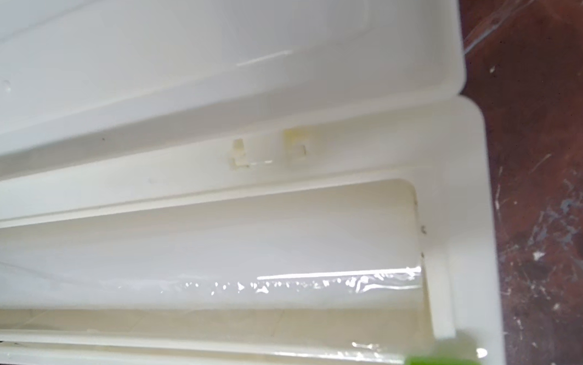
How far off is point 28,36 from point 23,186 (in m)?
0.052

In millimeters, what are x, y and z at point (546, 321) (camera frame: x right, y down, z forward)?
(121, 62, 188)

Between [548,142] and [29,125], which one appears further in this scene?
[548,142]

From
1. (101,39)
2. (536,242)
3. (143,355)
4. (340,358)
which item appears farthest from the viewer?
(536,242)

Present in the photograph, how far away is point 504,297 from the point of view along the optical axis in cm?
19.0

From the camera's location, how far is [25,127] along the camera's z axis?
0.126 m

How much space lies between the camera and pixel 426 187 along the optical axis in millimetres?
113

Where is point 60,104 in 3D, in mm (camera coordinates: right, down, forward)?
(-77, -24, 117)

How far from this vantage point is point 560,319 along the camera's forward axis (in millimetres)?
186

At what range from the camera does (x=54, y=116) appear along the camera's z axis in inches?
4.70

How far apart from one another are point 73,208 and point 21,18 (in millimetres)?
59

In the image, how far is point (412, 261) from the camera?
0.130 metres

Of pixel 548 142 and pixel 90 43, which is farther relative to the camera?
pixel 548 142

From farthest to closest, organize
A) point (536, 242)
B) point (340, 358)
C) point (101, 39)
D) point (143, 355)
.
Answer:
point (536, 242)
point (143, 355)
point (340, 358)
point (101, 39)

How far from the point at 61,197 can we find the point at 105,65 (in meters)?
0.047

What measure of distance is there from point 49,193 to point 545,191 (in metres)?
0.206

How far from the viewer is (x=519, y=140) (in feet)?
0.570

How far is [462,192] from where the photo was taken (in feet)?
0.364

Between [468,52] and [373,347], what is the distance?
124 millimetres

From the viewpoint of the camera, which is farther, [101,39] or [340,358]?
[340,358]

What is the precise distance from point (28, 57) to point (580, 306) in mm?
248

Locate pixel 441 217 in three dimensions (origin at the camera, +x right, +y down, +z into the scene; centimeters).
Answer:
(4.4, 1.0, 11.4)

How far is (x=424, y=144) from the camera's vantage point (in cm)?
11.0
